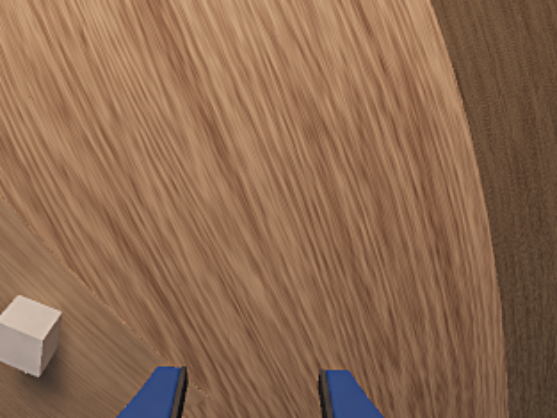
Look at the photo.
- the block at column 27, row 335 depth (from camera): 25 cm
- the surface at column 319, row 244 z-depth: 27 cm
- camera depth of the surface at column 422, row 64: 24 cm
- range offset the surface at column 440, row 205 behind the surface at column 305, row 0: 4 cm
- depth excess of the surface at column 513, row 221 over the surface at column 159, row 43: 106 cm
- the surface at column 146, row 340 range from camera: 29 cm
